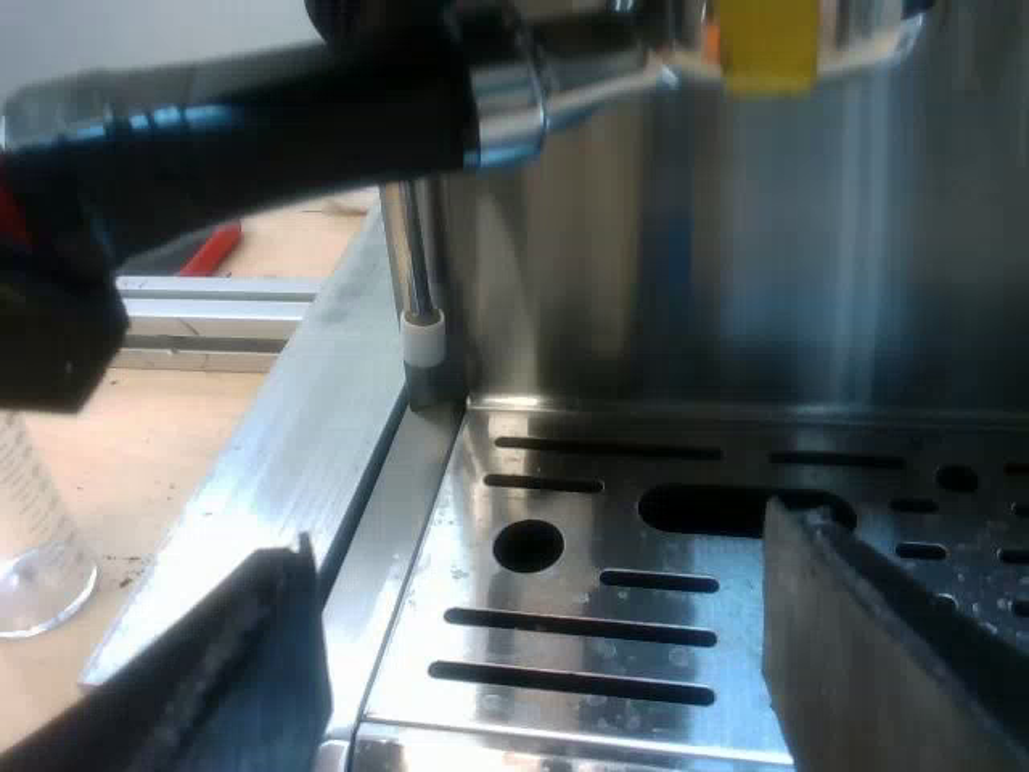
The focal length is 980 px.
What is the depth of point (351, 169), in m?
0.173
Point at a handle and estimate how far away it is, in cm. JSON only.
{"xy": [290, 129], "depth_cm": 16.2}
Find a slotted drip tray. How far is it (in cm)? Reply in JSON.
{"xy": [643, 644], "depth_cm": 23.5}
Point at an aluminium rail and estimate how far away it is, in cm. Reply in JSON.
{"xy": [209, 298], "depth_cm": 43.0}
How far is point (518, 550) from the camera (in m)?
0.263
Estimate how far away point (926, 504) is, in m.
0.262
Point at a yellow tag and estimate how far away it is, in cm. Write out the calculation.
Location: (769, 41)
Edges: (719, 47), (817, 47)
Size in pixels = 817 - 719 = 98 px
Real size ≈ 1.6 cm
Depth = focal length * real size / size in pixels = 980 * 1.6 / 98 = 16.0 cm
